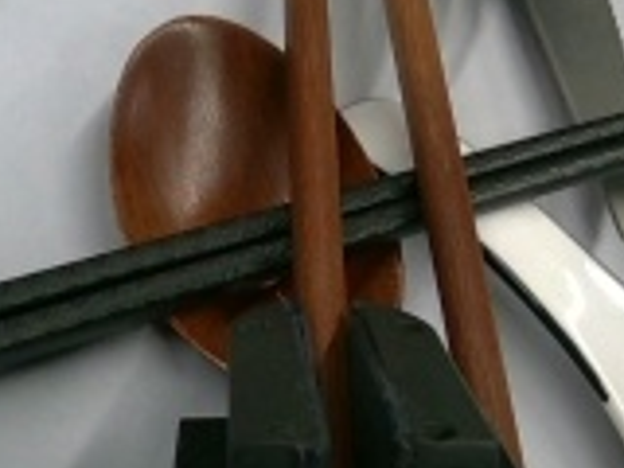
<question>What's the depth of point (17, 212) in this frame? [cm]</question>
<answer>roughly 14.3 cm</answer>
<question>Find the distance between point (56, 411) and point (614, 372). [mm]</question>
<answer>roughly 85 mm</answer>
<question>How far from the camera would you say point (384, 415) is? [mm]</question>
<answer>roughly 81 mm</answer>
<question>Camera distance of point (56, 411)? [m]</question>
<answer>roughly 0.126 m</answer>
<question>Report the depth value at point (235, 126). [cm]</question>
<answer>roughly 14.0 cm</answer>
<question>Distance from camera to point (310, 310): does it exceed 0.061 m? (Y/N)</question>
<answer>Y</answer>
